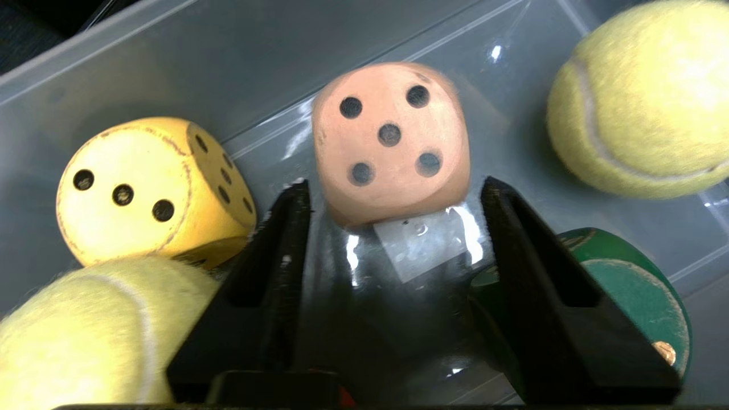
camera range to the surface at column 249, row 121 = 7.0 inches
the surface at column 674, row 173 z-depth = 4.7 inches
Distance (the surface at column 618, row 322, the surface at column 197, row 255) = 5.0 inches
